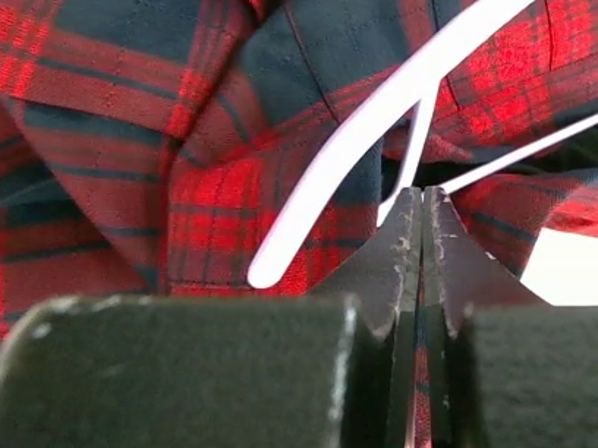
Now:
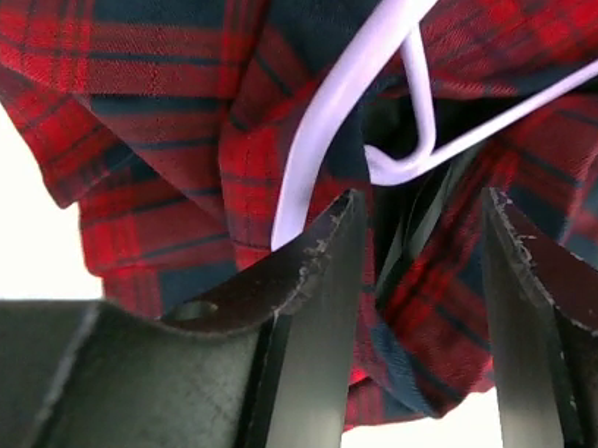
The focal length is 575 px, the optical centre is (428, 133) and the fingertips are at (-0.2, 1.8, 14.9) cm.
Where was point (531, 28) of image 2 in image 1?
[463, 116]
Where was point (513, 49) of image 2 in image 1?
[448, 131]
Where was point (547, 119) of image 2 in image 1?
[494, 188]
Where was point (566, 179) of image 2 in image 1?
[523, 236]
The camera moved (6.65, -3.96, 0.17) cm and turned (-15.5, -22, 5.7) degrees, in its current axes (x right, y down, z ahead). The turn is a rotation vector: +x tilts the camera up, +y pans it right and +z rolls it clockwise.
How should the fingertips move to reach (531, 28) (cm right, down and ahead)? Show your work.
Same point in image 1: (463, 116)
Lens distortion: small
Without the rotation = (463, 116) rotated by (15.5, 22, -5.7) degrees = (700, -74)
Shift in x = 700 - 531 = 169 px
Pixels from centre = 700 - 428 = 272 px
Depth = (focal length × move right - pixels from centre × move ahead) / shift = (575 × 6.65 - 272 × 0.17) / 169 = (3823.75 - 46.24) / 169 = 3777.51 / 169 = 22.4 cm
Right of the camera = (x - centre x) × depth / focal length = (531 - 428) × 22.4 / 575 = 4.0 cm
Down from the camera = (y - centre y) × depth / focal length = (28 - 133) × 22.4 / 575 = -4.1 cm
From the fingertips = (right, down, depth) - fingertips = (4.0, -4.1, 22.4) - (-0.2, 1.8, 14.9) = (4.2, -5.9, 7.5) cm
If I closed now, would that point be between the fingertips? no
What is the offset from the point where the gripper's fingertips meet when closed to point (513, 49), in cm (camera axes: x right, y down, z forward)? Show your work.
Same point in image 1: (448, 131)
Lens distortion: small
Without the rotation = (448, 131) rotated by (15.5, 22, -5.7) degrees = (682, -53)
Shift in x = 682 - 513 = 169 px
Pixels from centre = 682 - 428 = 254 px
Depth = (focal length × move right - pixels from centre × move ahead) / shift = (575 × 6.65 - 254 × 0.17) / 169 = (3823.75 - 43.18) / 169 = 3780.57 / 169 = 22.4 cm
Right of the camera = (x - centre x) × depth / focal length = (513 - 428) × 22.4 / 575 = 3.3 cm
Down from the camera = (y - centre y) × depth / focal length = (49 - 133) × 22.4 / 575 = -3.3 cm
From the fingertips = (right, down, depth) - fingertips = (3.3, -3.3, 22.4) - (-0.2, 1.8, 14.9) = (3.5, -5.1, 7.5) cm
If I closed now, would that point be between the fingertips? no
